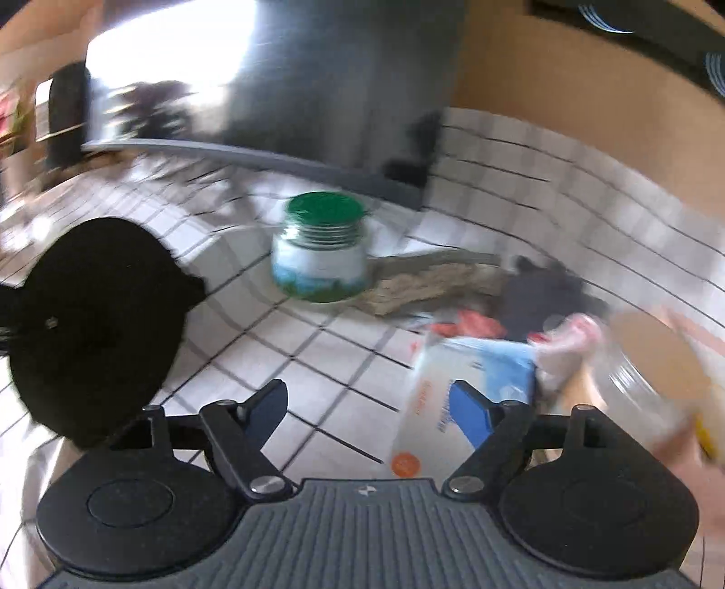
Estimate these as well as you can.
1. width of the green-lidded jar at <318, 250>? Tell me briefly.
Maybe 75 mm.
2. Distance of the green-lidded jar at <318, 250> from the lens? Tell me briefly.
Somewhere near 249 mm.
